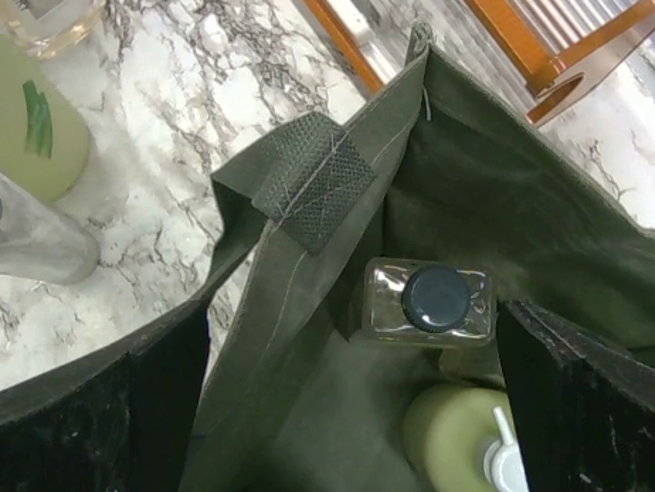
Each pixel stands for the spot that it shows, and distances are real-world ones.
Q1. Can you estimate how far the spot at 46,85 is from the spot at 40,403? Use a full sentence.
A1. As the crow flies, the spot at 40,403 to the spot at 46,85 is 39.5 cm.

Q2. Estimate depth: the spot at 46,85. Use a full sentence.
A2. The image puts the spot at 46,85 at a depth of 41.9 cm.

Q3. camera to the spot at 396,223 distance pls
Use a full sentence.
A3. From the lens, the spot at 396,223 is about 38.4 cm away.

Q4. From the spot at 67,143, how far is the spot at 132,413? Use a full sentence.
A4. Going straight from the spot at 67,143 to the spot at 132,413 covers 39.1 cm.

